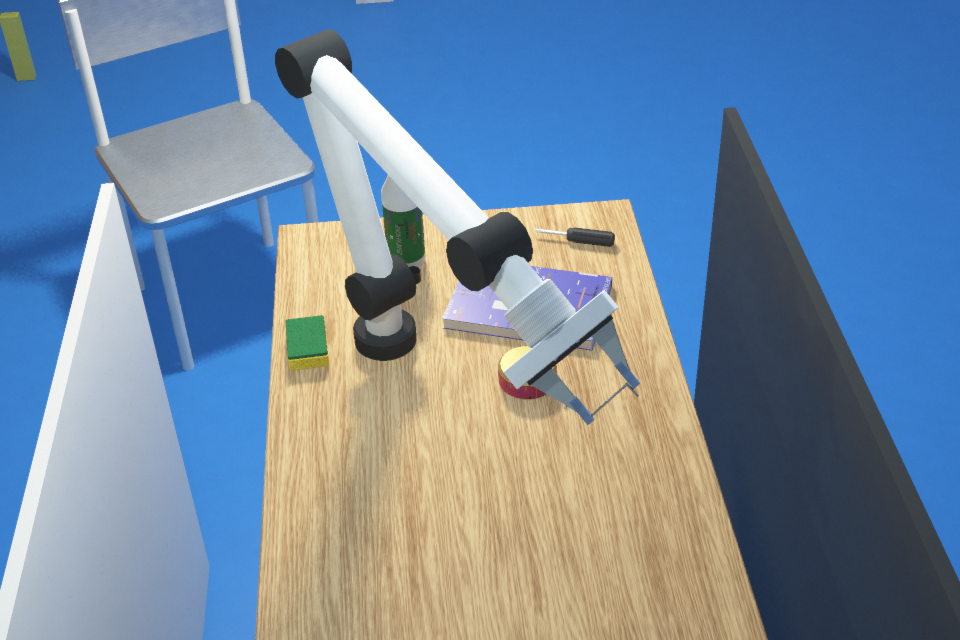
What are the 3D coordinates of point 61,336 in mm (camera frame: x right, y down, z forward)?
(-1091, 43, 3384)

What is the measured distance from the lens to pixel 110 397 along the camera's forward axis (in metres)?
2.01

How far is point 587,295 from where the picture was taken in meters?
2.02

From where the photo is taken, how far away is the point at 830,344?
5.584ft

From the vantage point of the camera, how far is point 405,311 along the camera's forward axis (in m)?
1.98

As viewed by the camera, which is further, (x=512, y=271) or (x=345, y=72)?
(x=345, y=72)

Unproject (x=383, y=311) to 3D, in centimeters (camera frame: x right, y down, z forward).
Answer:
(-14.0, -1.2, 188.7)

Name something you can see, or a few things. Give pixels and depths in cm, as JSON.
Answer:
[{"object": "bottle", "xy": [402, 224], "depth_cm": 205.2}]

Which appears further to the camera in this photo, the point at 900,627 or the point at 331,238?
the point at 331,238

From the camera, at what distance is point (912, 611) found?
58.36 inches

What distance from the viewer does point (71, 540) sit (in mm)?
1735

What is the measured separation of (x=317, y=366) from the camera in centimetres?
193.0

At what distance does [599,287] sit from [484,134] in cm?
213.8

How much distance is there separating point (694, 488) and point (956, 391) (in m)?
1.64

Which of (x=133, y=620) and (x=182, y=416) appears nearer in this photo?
(x=133, y=620)

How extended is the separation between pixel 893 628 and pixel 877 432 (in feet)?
0.77

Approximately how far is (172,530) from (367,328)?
2.384ft

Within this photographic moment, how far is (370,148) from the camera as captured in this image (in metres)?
1.66
